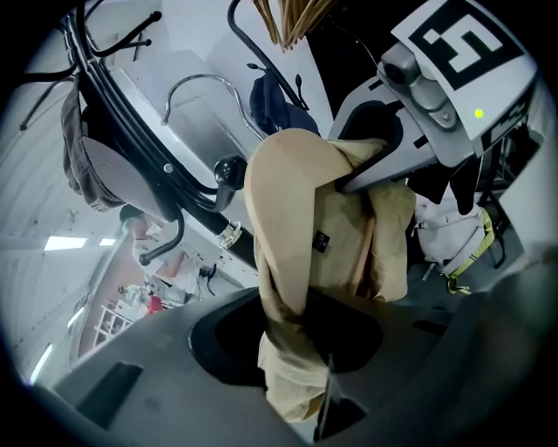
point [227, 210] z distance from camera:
38.9 cm
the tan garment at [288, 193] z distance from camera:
8.8 cm
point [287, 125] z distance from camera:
29.4 cm
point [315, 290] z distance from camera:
8.9 cm
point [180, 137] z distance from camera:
31.4 cm
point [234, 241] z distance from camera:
19.4 cm
